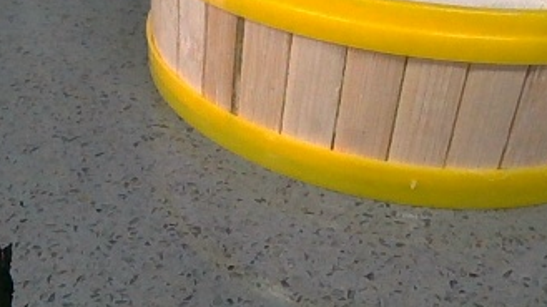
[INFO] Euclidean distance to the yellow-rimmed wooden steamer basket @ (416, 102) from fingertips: 111 mm.
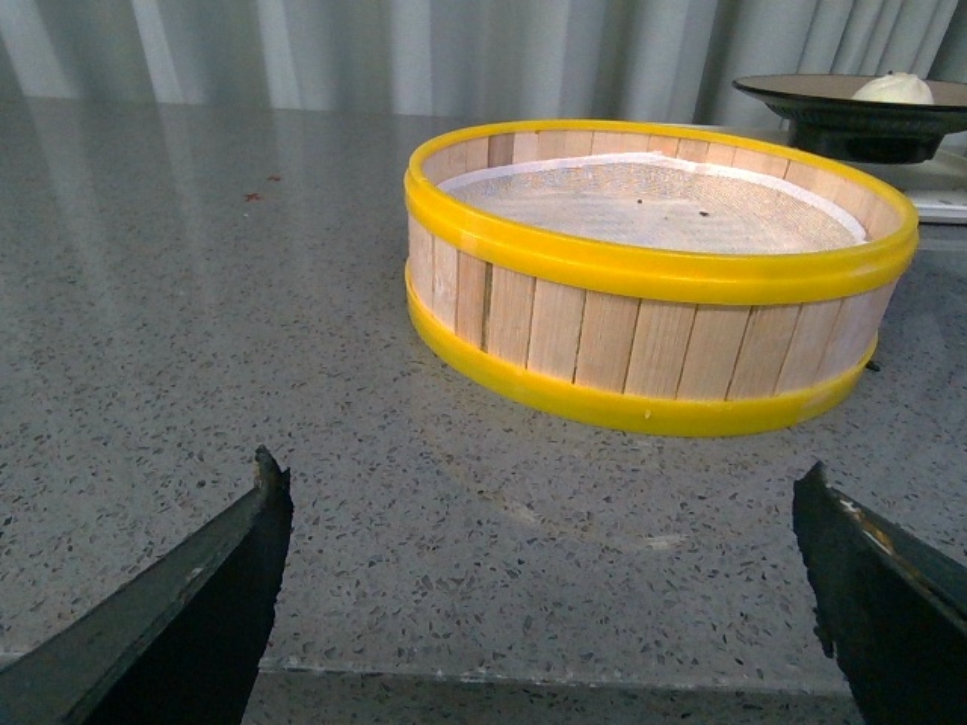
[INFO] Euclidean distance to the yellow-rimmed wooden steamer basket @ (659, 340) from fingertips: 110 mm.
